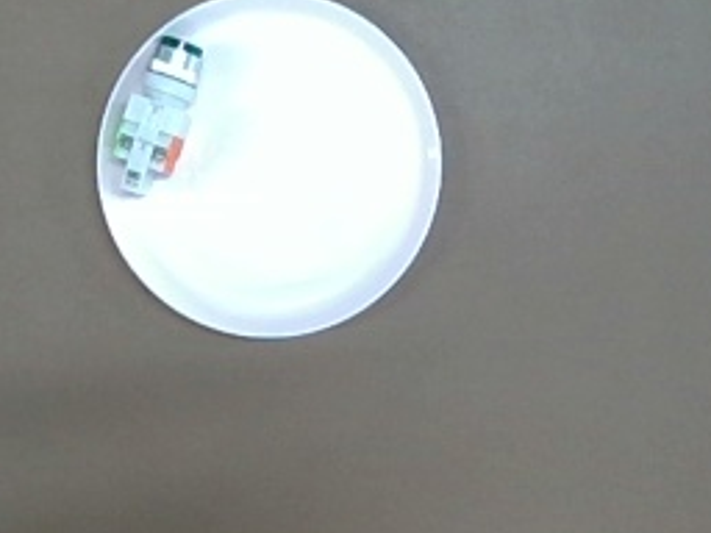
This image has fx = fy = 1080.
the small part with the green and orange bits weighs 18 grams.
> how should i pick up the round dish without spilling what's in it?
grip it by the rim and keep it level as you lift so the small part inside doesn't slide out.
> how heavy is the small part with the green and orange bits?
18 grams
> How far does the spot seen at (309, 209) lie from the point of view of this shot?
0.597 m
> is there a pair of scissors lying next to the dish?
no, there aren't any scissors
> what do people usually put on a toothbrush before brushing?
toothpaste
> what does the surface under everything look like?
it's a plain, flat grayish-brown surface.
